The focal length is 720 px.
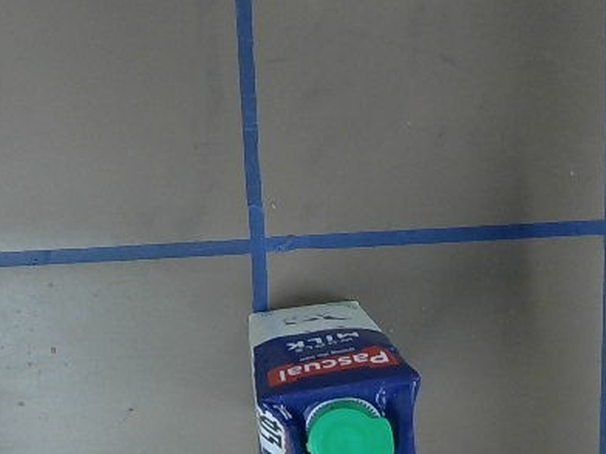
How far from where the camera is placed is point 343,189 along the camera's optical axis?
0.483 metres

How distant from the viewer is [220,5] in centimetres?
46.9

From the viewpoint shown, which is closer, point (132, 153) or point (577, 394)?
point (132, 153)

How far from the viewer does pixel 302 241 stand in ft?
1.588

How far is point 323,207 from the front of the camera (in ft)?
1.585

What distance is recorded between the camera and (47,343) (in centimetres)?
47.7

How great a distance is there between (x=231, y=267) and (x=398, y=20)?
0.193 metres

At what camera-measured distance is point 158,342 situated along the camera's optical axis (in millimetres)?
482

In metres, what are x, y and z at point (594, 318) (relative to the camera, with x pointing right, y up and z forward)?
(0.198, -0.063, 0.502)

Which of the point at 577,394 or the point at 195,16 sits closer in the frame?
the point at 195,16

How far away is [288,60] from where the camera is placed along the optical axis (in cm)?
47.4

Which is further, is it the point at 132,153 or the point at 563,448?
the point at 563,448

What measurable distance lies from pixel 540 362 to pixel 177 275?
256 millimetres

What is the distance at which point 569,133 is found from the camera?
491 mm

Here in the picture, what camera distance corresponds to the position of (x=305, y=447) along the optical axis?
30.2 centimetres

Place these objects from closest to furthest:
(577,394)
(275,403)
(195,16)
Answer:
(275,403) < (195,16) < (577,394)

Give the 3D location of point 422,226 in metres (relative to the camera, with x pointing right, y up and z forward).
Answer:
(0.080, 0.000, 0.489)

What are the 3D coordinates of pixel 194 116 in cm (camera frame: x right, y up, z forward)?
(-7.1, 7.2, 47.3)

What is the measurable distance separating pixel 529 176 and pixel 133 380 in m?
0.299

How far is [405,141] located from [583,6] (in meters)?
0.140

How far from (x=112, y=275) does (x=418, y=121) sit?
0.227 meters

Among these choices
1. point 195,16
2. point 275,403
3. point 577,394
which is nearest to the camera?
point 275,403

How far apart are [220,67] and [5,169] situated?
0.513 feet
